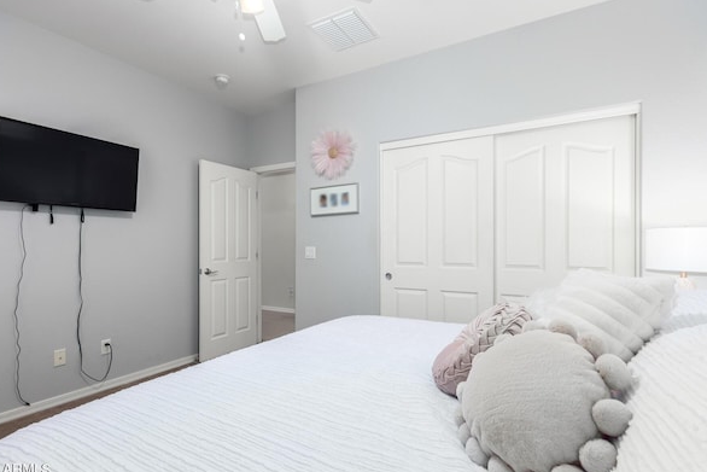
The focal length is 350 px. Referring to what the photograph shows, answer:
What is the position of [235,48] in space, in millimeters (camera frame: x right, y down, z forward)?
(-920, -1461, 2754)

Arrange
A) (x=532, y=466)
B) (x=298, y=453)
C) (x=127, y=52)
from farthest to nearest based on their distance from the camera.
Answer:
(x=127, y=52)
(x=298, y=453)
(x=532, y=466)

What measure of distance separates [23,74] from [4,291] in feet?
4.82

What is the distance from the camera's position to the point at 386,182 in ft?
9.90

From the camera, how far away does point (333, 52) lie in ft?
9.29

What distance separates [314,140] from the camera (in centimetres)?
336

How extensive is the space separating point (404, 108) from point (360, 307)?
174 centimetres

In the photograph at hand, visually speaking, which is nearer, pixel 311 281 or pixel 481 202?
pixel 481 202

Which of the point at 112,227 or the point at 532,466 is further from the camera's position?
the point at 112,227

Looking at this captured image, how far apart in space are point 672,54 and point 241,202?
12.0 ft

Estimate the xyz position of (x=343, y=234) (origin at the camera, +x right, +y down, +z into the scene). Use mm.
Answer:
(-95, -11, 3216)

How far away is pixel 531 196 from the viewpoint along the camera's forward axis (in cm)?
251

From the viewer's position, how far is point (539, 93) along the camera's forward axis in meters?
2.45

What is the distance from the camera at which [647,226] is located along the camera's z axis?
2132 mm

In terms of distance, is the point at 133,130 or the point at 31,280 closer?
the point at 31,280

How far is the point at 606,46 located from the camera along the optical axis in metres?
2.27

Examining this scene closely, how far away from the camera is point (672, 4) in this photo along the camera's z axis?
83.0 inches

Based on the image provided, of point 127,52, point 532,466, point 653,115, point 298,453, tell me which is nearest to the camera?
point 532,466

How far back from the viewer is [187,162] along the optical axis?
351 cm

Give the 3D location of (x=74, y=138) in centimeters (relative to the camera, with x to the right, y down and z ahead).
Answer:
(-203, -71, 256)

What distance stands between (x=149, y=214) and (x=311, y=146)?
1597mm

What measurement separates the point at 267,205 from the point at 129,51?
12.1ft

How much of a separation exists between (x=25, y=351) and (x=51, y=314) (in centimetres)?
27
